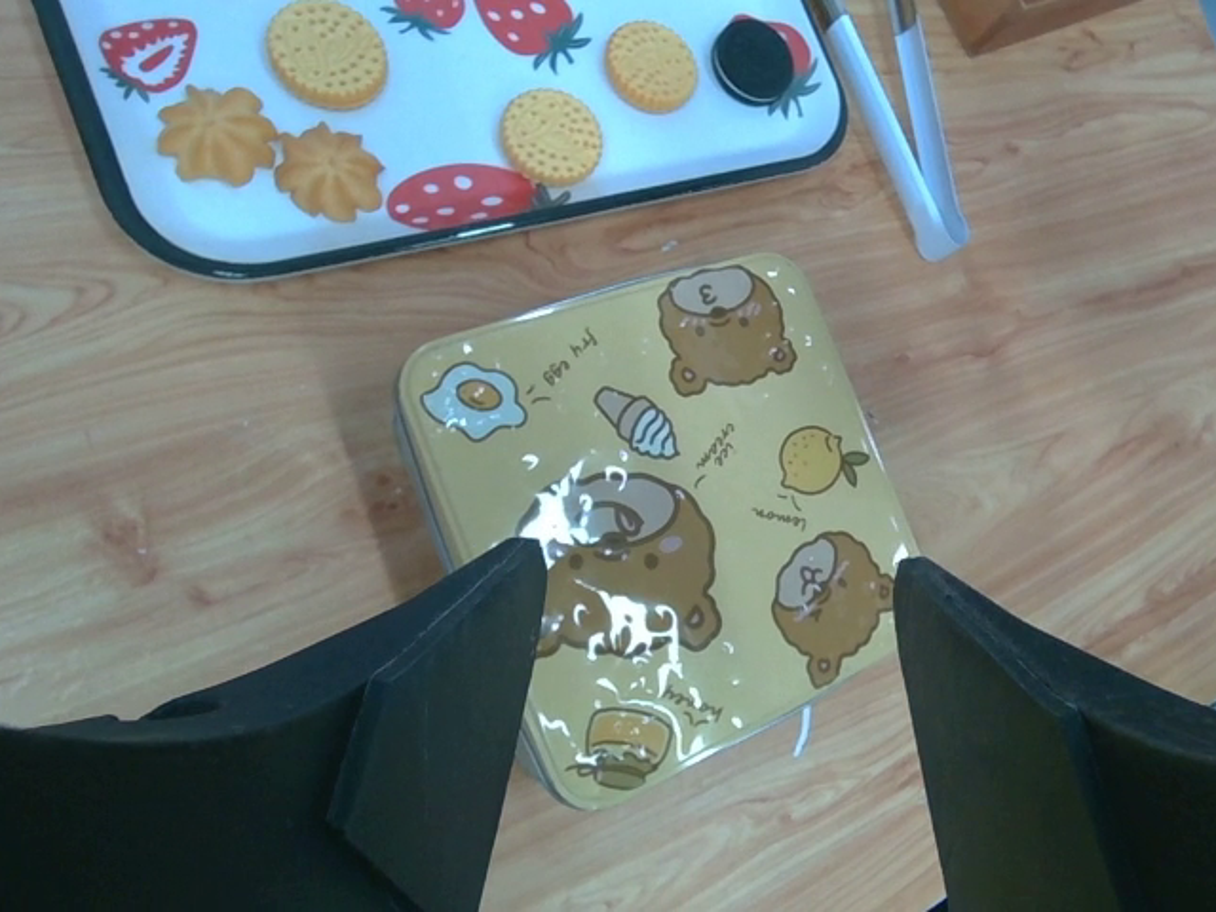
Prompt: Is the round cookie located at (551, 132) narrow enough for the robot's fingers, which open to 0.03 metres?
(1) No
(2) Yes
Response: (1) No

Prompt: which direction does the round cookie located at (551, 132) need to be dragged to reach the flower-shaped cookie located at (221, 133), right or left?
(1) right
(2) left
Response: (2) left

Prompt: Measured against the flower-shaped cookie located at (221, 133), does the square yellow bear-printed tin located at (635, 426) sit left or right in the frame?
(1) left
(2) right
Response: (2) right

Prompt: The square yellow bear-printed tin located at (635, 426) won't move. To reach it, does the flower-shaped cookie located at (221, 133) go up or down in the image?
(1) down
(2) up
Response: (1) down

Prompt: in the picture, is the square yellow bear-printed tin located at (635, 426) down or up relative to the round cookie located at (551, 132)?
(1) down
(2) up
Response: (1) down

